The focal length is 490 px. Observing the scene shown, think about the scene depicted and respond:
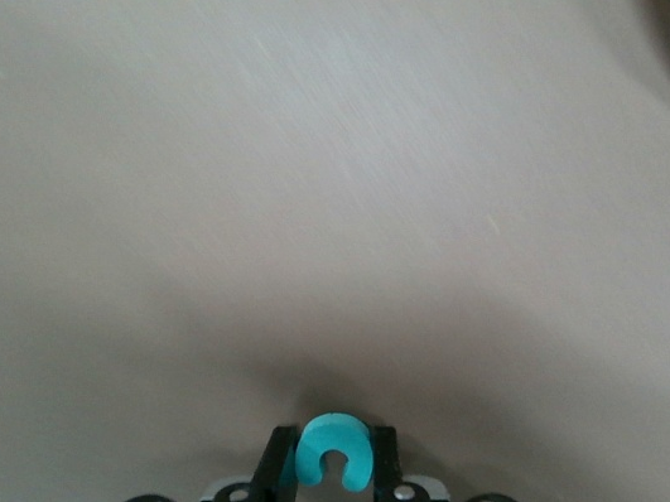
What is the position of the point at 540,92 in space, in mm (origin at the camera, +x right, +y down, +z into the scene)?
(62, -48, 146)

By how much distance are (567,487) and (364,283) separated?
0.306 ft

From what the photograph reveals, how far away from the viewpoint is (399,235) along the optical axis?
153 millimetres

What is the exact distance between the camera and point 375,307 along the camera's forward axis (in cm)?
15.5

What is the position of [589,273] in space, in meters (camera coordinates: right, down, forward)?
(0.079, 0.007, 0.146)

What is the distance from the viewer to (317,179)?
15.5 cm

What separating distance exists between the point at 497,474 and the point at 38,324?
160 millimetres

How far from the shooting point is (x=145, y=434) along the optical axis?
16.5cm

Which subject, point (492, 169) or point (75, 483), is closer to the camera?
point (492, 169)

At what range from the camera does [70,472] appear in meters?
0.169

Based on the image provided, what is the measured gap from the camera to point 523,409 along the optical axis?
150 millimetres

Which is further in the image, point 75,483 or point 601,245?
point 75,483

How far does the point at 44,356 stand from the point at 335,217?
10.9 cm

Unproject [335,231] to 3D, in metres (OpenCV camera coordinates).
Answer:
(0.000, -0.006, 0.155)

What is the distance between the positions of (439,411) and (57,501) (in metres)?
0.135

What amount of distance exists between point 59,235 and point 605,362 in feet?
0.592

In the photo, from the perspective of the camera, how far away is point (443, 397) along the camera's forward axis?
6.03 inches

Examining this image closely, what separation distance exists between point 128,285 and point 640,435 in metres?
0.172

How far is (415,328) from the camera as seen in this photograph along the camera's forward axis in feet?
0.503

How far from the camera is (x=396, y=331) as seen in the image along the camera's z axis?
0.154 metres
